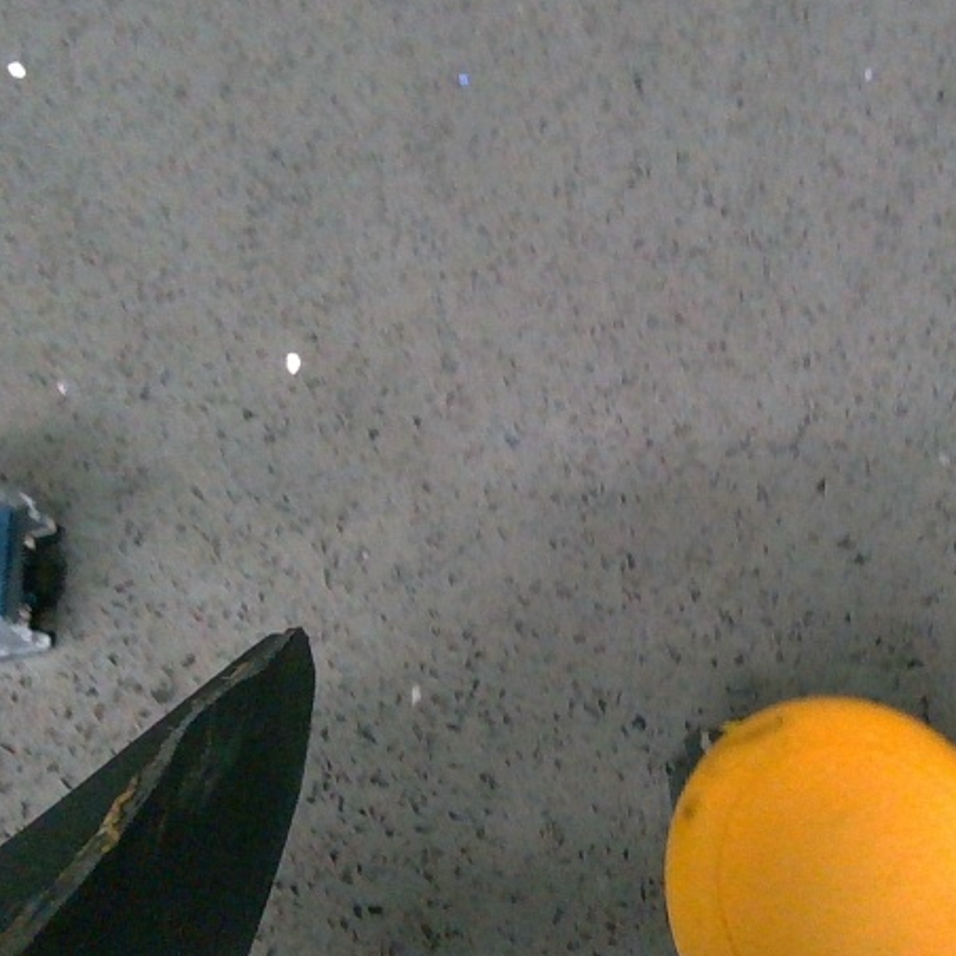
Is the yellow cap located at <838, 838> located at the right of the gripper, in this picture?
Yes.
